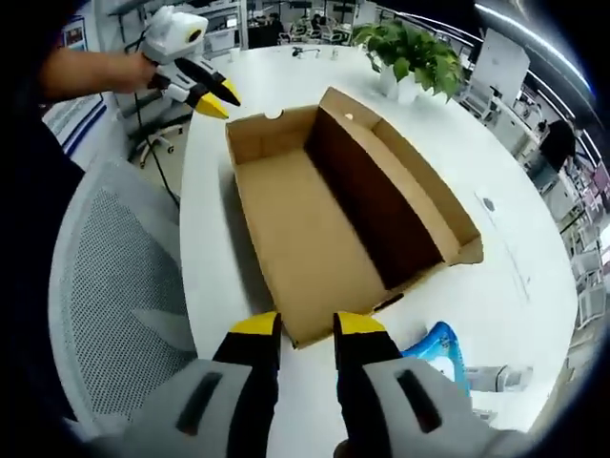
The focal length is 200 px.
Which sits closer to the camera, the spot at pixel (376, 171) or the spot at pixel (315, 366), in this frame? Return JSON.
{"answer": "spot at pixel (315, 366)"}
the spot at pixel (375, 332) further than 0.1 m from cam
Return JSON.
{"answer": false}
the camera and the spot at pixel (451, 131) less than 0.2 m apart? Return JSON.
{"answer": false}
